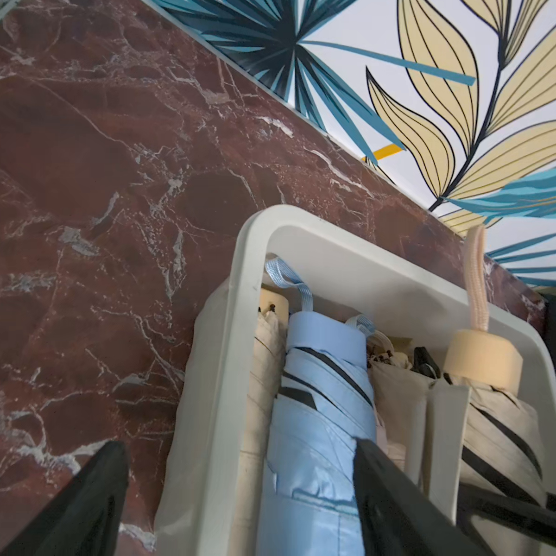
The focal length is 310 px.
What's the approach-axis offset to the light blue umbrella at <318, 408> from the fingertips? Answer: Still 2.1 inches.
Is the light blue umbrella at <318, 408> on the left or right of the gripper as seen in the photo? Answer: Right!
